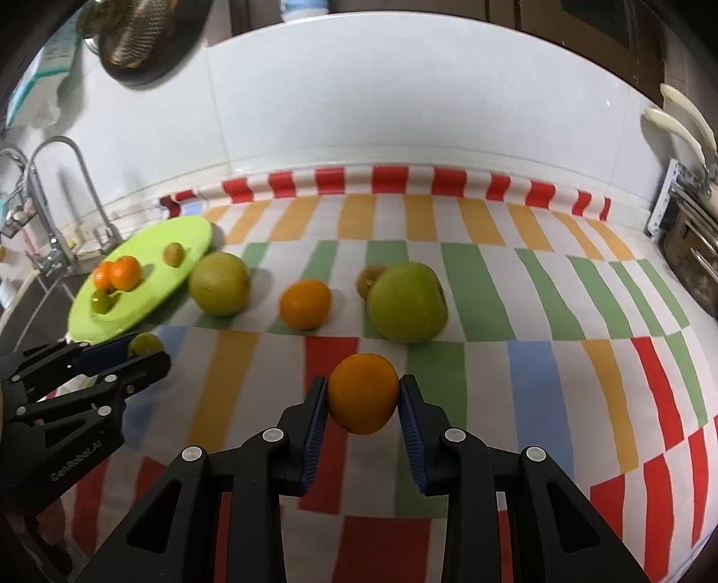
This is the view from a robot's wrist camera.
Q1. Which direction, right or left, would a robot push the orange near (362,393) to get it to the striped cloth near (566,347)?
A1. Right

Q2. So the gripper opens to 3 in. Is the green fruit near (404,302) narrow enough for it? Answer yes or no.
A2. Yes

Q3. If you use the brown round fruit near (362,280) as a reference, is the striped cloth near (566,347) on the left or the right in the photo?
A3. Right

Q4. Does the orange near (362,393) have to move farther from or closer to the camera to get to the brown round fruit near (362,280)?
A4. Farther

Q5. Which way, left or right, should the striped cloth near (566,347) be dragged across the image to reach the green fruit near (404,302)?
A5. Left

Q6. In comparison to the striped cloth near (566,347), how is the orange near (362,393) placed relative to the camera: closer or farther?
A6. Closer

